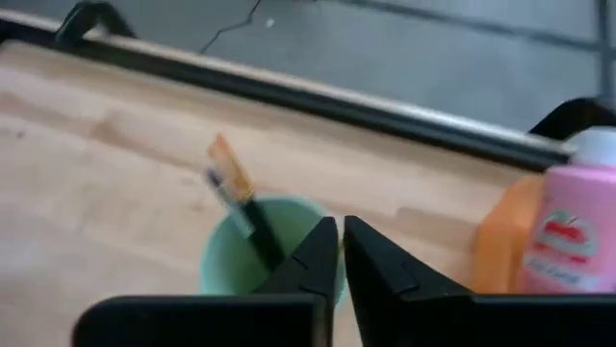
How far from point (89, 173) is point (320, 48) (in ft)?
4.51

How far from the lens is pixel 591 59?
1.46 meters

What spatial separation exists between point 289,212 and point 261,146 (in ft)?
0.48

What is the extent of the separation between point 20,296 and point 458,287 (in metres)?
0.36

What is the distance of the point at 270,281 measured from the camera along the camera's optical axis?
0.06m

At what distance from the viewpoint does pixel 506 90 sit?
139.2 centimetres

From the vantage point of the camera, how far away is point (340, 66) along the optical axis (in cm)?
147.0

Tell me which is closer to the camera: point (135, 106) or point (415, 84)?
point (135, 106)

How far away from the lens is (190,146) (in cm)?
32.7

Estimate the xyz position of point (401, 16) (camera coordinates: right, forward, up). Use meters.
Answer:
(0.442, 1.604, 0.804)

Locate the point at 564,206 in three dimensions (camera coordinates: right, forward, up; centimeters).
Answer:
(15.5, 19.5, -2.0)

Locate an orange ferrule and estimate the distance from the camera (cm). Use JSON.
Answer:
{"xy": [234, 191], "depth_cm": 17.7}

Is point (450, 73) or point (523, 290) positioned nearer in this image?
point (523, 290)

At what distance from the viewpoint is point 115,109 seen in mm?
348

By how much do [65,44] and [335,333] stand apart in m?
0.42

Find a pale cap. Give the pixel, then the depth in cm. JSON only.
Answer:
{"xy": [595, 146], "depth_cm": 19.5}

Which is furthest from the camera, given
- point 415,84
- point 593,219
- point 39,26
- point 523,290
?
point 415,84

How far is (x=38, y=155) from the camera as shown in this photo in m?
0.33

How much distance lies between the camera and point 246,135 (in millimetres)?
331
